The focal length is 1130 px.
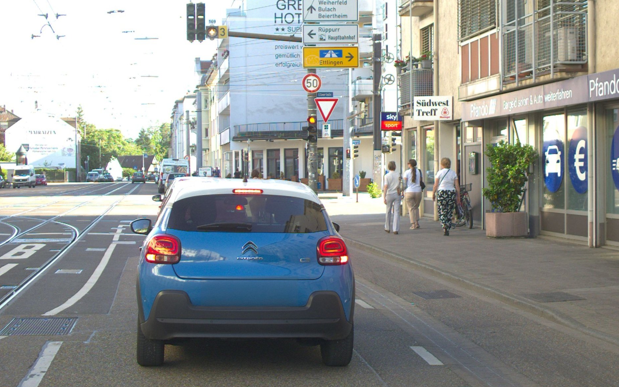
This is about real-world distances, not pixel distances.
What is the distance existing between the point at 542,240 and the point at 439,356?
12.4 meters

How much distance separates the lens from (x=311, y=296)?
27.1ft

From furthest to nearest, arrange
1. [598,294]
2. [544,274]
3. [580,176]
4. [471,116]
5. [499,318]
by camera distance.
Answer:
[471,116] > [580,176] > [544,274] > [598,294] > [499,318]

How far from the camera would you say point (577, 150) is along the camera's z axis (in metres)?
20.8

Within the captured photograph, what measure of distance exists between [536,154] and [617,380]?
45.3ft

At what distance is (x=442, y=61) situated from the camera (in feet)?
98.4

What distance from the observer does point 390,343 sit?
10.6 m

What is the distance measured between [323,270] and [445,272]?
8.68 meters

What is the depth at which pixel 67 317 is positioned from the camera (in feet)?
39.5

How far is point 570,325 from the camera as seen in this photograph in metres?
11.3

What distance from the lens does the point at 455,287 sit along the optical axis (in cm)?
1552

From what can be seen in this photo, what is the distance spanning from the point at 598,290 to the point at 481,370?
503cm

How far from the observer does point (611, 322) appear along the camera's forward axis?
11.2m

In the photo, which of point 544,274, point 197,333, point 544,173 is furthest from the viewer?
point 544,173

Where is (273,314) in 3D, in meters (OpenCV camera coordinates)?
(-0.26, 0.87, 8.20)

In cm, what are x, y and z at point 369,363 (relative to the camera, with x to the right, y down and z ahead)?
(50, 140, 940)

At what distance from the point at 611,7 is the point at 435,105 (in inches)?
385

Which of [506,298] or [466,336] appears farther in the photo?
[506,298]

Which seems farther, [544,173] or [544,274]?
[544,173]

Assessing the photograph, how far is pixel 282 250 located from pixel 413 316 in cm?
470

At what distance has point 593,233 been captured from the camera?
794 inches

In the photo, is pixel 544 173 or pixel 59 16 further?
pixel 59 16

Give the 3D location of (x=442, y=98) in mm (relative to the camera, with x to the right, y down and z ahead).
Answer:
(3354, -2379, 28536)
